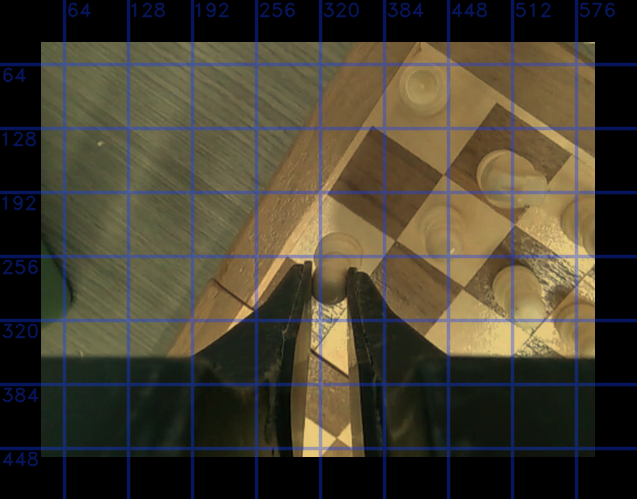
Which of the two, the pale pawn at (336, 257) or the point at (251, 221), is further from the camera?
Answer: the point at (251, 221)
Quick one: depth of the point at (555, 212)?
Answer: approximately 16 cm
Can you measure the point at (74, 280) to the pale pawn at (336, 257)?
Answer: approximately 16 cm
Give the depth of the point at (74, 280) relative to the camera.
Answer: approximately 25 cm
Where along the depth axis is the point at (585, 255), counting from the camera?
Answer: approximately 16 cm
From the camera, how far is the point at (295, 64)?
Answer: approximately 19 cm
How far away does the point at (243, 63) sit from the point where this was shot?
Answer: approximately 20 cm
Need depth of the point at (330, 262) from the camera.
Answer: approximately 15 cm
